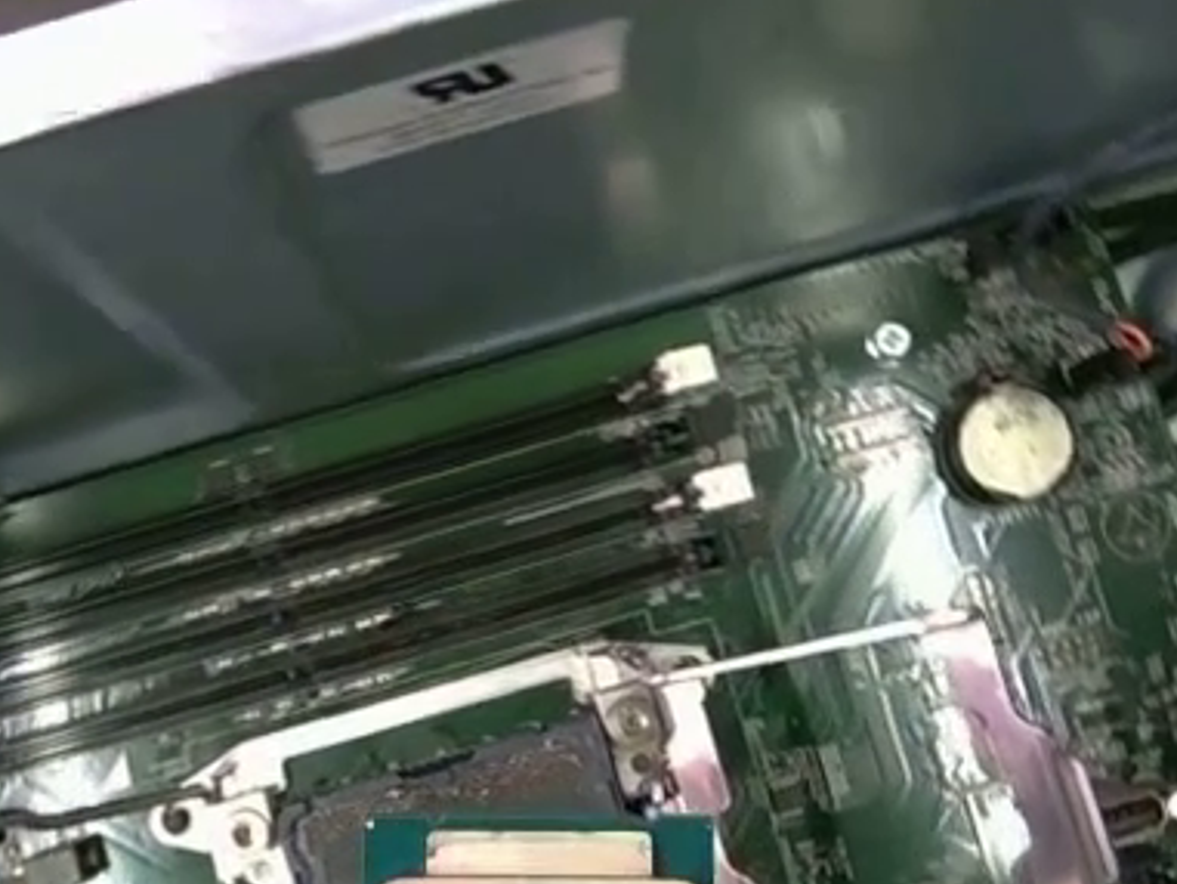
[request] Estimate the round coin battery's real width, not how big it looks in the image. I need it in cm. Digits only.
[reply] 2.4
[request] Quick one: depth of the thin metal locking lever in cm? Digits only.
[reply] 21.7
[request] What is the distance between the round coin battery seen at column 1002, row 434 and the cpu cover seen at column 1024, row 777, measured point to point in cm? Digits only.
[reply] 7.0
